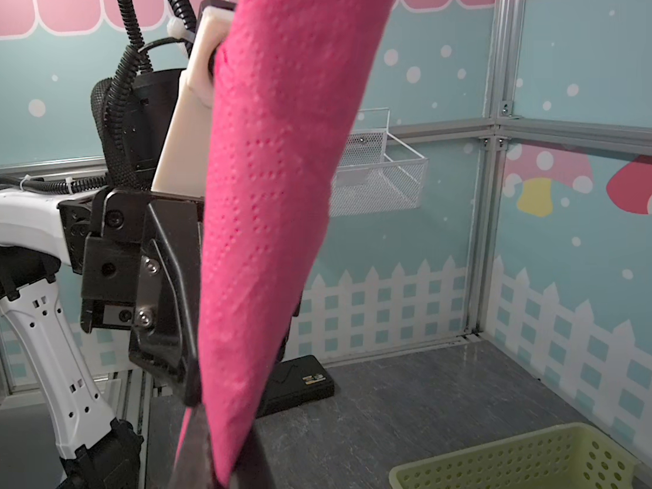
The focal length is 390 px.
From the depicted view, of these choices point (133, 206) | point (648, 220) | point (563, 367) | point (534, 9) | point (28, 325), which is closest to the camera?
point (133, 206)

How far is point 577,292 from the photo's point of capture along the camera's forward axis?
811 millimetres

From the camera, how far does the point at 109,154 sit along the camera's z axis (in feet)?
0.649

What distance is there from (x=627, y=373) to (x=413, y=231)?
1.218 feet

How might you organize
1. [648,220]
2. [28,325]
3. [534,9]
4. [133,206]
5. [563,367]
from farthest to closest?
[563,367] > [534,9] > [648,220] > [28,325] > [133,206]

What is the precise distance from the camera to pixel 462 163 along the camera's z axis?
897 millimetres

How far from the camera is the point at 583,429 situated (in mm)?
638

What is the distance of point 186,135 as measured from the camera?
0.156 meters

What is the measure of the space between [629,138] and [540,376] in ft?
1.459

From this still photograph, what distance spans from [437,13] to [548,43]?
18.9 centimetres

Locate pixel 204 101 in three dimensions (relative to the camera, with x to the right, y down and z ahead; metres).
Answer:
(-0.048, -0.054, 0.147)

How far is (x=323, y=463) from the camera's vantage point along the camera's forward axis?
64.2 cm

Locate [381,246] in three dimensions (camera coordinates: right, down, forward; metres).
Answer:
(0.106, 0.000, 0.897)

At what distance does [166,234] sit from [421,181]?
0.595 metres

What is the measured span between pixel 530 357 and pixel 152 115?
90.3cm

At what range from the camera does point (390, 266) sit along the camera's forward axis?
0.920 m

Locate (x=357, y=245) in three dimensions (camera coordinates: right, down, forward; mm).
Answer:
(56, -1, 874)

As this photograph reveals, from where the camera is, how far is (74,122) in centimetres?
58.4

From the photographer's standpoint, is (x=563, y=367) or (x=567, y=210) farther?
(x=563, y=367)

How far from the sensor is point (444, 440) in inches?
27.93

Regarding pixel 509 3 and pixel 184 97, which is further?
pixel 509 3

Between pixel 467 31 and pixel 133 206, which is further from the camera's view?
pixel 467 31

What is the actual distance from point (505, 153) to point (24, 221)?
2.834 ft
